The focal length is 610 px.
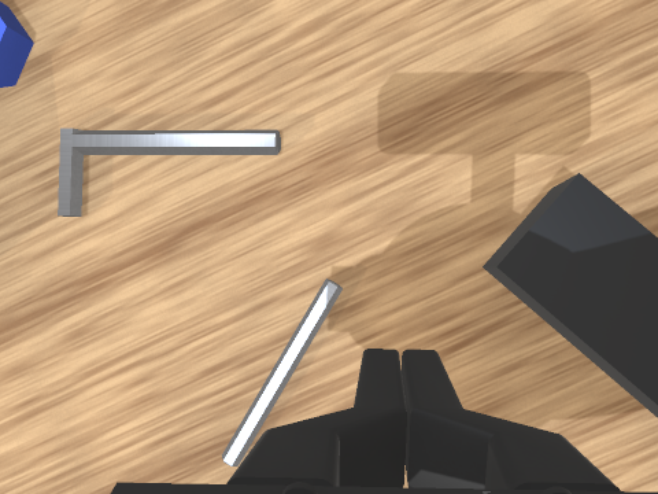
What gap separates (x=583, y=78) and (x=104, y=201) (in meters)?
0.187

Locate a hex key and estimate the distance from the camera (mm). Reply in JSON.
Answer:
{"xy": [148, 146], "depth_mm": 233}

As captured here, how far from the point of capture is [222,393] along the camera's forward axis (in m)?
0.235

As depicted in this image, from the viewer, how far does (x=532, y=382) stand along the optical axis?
220 mm

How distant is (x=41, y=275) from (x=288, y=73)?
0.408 ft

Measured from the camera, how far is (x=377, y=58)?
0.759 ft

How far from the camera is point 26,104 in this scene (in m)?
0.249

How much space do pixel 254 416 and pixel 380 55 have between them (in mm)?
142

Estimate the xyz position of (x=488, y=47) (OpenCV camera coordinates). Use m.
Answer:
(0.060, -0.074, 0.226)

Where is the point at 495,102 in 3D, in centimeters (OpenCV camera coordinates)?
(6.2, -5.4, 22.5)

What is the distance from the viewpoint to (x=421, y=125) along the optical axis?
0.749 feet

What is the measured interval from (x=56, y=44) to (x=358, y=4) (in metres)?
0.120

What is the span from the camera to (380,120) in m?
0.230

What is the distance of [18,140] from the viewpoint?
24.9 centimetres

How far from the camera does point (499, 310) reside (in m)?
0.222
